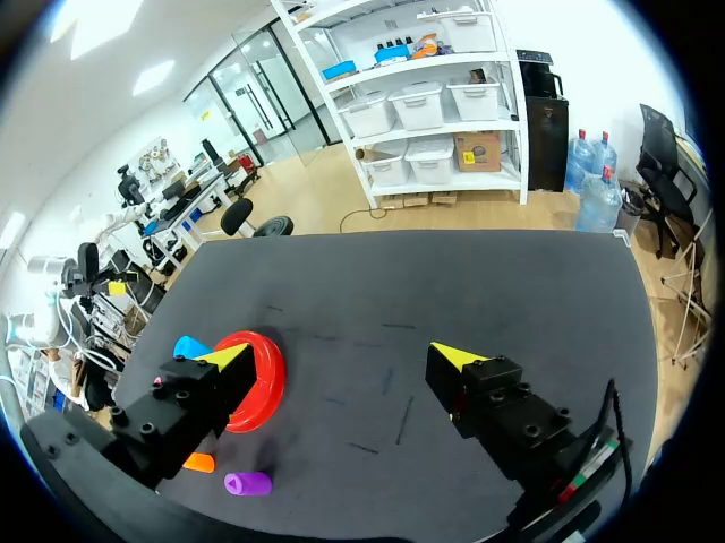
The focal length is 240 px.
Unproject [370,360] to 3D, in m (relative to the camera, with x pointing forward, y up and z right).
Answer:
(0.280, -0.119, 0.027)

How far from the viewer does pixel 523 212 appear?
1.214 meters

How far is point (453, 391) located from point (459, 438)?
16.8 cm

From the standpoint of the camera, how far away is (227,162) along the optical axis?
3.481 m

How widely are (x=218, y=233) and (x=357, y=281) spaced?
2.896 meters

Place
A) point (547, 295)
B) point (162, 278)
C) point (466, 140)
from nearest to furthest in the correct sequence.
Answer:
point (547, 295)
point (466, 140)
point (162, 278)

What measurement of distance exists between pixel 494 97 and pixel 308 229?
168.4 cm

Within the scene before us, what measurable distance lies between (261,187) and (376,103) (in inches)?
103.46

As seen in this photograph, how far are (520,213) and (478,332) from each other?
141.3 centimetres

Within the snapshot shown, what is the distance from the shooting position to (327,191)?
2.311 m

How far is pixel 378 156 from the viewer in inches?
60.11

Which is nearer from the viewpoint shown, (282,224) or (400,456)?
(400,456)

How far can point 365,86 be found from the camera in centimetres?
144.3

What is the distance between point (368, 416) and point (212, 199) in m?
4.148

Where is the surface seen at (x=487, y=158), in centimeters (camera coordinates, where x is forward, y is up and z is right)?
(125.6, 68.5, 89.8)

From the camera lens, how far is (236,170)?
3498mm

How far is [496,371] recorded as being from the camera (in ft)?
0.215

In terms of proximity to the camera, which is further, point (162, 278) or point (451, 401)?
point (162, 278)

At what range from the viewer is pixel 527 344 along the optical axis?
20.4 centimetres

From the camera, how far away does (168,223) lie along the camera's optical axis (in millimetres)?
1522

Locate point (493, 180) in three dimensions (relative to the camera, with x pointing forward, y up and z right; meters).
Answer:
(1.282, 0.545, 0.935)

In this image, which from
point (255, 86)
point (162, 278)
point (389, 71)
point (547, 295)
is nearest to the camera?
point (547, 295)

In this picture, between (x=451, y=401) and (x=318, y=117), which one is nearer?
(x=451, y=401)
